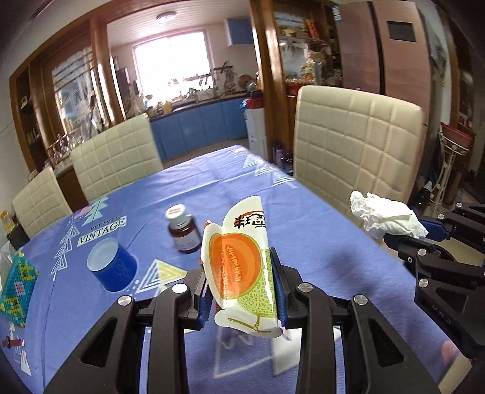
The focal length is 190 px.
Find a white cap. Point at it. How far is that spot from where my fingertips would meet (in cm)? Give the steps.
Where the fingertips would meet: pixel (242, 254), depth ≈ 13.1 cm
White cap: pixel (175, 212), depth ≈ 25.1 cm
Ahead = object depth - fingertip depth = 25.1 - 13.1 = 12.0 cm
Right of the fingertips ≈ -9.3 cm
Down from the fingertips ≈ -2.5 cm
Straight-line distance = √(ahead² + right² + down²) = √(12.0² + (-9.3)² + (-2.5)²) = 15.4 cm
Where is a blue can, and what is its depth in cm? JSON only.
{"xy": [112, 267], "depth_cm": 21.4}
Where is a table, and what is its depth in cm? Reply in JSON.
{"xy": [318, 236], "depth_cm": 26.4}
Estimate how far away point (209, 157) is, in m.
0.575
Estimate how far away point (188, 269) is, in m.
0.252
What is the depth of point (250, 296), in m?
0.084
